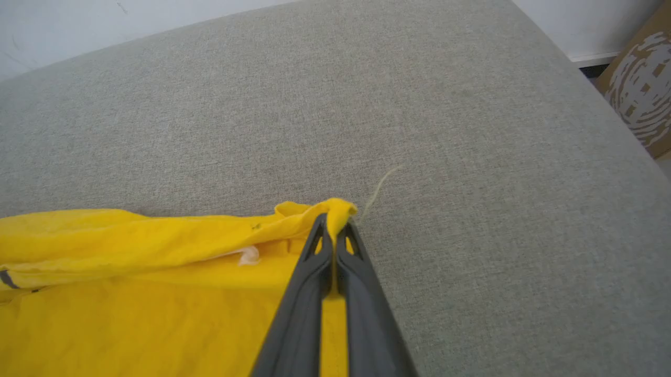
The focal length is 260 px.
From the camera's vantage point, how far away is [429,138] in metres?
0.20

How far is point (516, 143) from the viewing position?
7.75 inches

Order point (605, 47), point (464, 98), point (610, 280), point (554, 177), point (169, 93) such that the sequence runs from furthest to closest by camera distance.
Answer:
1. point (605, 47)
2. point (169, 93)
3. point (464, 98)
4. point (554, 177)
5. point (610, 280)

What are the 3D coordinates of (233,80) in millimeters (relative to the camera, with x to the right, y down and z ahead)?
(-99, -104, 251)

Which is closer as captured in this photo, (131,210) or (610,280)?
(610,280)

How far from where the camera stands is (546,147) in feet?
0.64

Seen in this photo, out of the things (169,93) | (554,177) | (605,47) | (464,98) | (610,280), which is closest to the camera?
(610,280)

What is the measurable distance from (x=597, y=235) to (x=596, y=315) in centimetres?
5.2

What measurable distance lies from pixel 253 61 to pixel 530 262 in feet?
0.96

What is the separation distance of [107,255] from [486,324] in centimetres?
23.6

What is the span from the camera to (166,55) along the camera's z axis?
0.29 metres

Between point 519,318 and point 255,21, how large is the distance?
15.32 inches

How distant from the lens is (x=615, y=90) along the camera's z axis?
591mm

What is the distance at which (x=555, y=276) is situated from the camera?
157 mm

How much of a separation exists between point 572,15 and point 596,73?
241mm

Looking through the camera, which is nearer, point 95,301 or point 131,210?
point 95,301

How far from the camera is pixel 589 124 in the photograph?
20.5 cm

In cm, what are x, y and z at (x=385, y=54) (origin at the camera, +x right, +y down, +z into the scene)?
(5.1, -13.1, 25.3)

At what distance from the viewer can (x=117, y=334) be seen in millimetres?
151

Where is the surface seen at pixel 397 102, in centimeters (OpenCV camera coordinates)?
(5.4, -7.3, 22.1)

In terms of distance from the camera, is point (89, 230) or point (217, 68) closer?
point (89, 230)

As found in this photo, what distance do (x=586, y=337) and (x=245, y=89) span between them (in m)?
0.31

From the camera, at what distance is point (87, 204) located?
0.661 ft
